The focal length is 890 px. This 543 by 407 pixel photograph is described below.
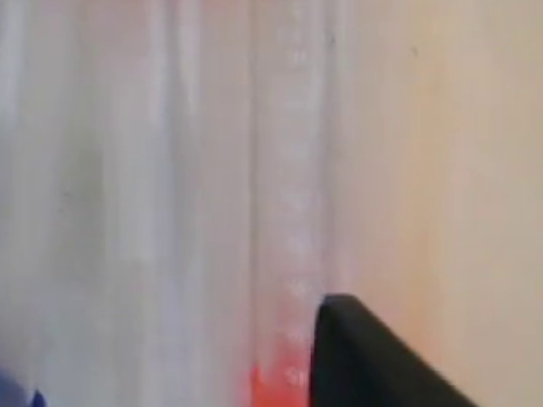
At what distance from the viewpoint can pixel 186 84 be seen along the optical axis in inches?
6.90

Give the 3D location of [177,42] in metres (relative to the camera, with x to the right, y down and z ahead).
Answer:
(-0.018, -0.031, 0.173)

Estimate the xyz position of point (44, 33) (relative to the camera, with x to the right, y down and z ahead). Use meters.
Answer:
(-0.043, -0.033, 0.166)

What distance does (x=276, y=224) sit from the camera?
0.610ft

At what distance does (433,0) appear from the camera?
18.2 cm

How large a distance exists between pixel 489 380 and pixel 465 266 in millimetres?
26

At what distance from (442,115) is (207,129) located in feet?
0.157

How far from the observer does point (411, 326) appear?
196mm

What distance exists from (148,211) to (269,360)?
0.041 meters

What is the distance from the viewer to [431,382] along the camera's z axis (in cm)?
9.9

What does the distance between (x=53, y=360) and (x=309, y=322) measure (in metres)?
0.053

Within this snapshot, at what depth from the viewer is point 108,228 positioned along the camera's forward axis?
0.586ft

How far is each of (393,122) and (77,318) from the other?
7.6 centimetres

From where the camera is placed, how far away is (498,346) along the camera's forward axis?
202 mm

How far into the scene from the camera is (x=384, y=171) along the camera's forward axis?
18.8 cm

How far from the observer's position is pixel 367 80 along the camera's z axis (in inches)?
7.19

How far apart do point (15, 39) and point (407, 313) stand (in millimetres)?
99

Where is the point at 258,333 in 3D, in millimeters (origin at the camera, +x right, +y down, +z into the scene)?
(-3, 27, 191)
